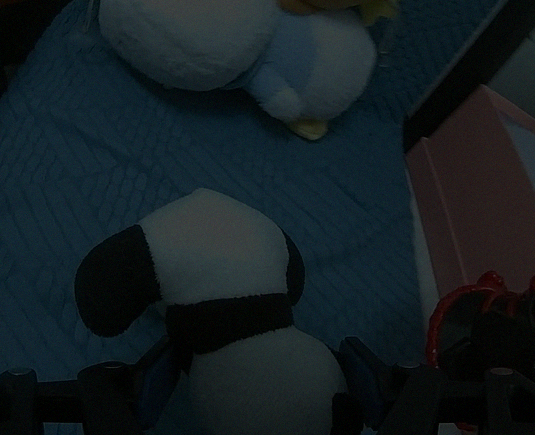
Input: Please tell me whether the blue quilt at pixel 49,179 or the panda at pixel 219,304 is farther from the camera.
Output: the blue quilt
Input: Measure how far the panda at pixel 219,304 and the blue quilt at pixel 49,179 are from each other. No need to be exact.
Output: around 7 inches
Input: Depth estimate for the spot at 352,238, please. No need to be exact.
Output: around 13 inches
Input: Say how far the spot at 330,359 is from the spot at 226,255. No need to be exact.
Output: around 2 inches
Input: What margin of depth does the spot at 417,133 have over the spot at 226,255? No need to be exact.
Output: around 12 inches
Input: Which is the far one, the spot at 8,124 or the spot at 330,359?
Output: the spot at 8,124
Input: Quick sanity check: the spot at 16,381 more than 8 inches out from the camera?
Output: no
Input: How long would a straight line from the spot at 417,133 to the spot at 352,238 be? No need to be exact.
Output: around 7 inches
